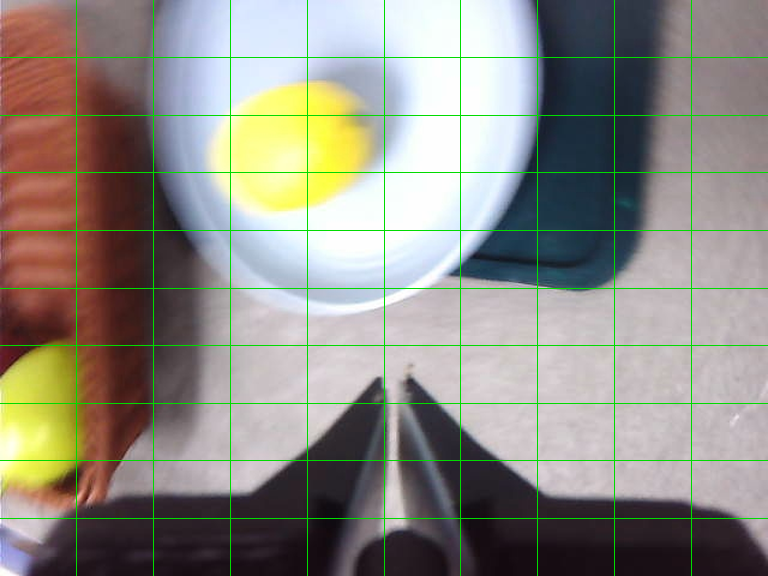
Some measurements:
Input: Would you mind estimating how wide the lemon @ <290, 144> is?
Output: 50 millimetres
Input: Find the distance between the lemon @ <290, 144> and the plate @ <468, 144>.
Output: 75 millimetres
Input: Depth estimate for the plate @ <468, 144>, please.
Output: 233 millimetres
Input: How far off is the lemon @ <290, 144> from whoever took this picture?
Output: 220 millimetres
